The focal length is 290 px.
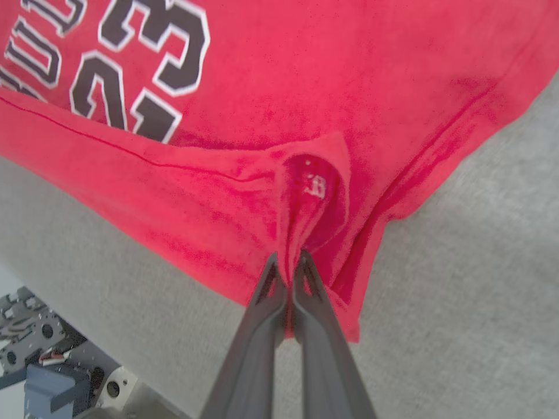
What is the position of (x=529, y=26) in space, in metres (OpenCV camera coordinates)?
(0.101, -0.074, 0.111)

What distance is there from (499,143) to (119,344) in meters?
0.24

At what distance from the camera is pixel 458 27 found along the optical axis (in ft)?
0.39

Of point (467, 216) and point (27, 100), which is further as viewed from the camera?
point (27, 100)

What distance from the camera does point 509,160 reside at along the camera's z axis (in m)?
0.12

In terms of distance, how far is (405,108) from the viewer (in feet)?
0.41

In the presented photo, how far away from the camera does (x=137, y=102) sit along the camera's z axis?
0.17m

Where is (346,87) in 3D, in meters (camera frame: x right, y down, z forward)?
(0.031, -0.057, 0.134)

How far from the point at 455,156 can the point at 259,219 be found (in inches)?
3.62

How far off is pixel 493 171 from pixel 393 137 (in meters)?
0.05

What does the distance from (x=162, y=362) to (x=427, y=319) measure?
6.09 inches

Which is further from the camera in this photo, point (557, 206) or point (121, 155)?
point (121, 155)

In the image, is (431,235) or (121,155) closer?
(431,235)

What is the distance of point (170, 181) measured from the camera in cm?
15.5

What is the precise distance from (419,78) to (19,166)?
10.57 inches

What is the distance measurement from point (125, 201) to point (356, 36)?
0.471ft

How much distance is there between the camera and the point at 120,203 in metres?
0.16

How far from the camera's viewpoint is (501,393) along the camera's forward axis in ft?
0.41

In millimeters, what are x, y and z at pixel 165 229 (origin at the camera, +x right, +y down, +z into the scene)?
(-61, 11, 154)

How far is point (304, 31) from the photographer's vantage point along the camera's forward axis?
13.9 cm

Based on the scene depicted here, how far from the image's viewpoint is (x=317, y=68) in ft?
0.45
